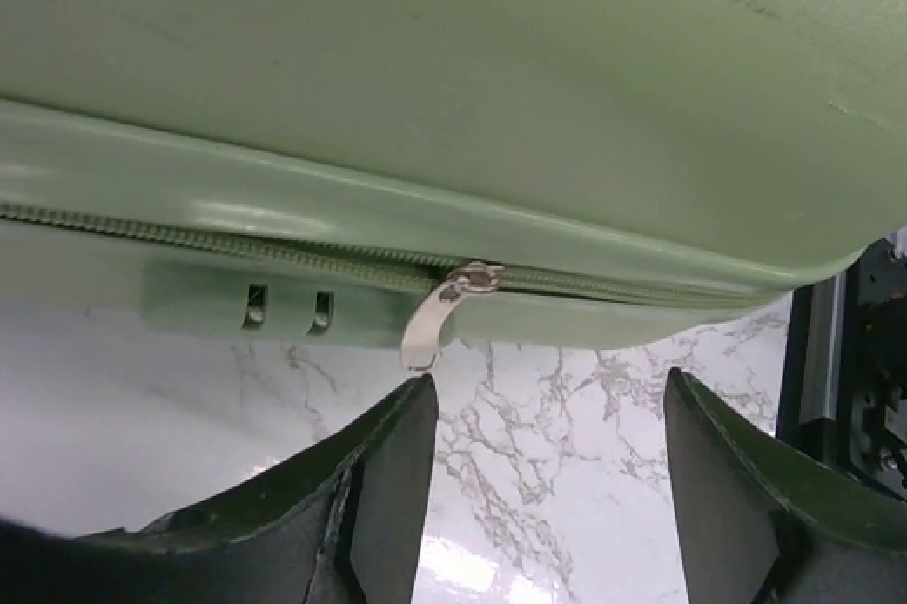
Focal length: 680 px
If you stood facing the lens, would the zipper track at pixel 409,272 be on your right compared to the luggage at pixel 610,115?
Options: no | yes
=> yes
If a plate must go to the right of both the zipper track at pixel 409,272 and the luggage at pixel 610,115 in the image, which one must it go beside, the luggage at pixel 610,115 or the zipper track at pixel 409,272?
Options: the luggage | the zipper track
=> the luggage
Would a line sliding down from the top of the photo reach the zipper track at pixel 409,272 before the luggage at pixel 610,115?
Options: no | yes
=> no
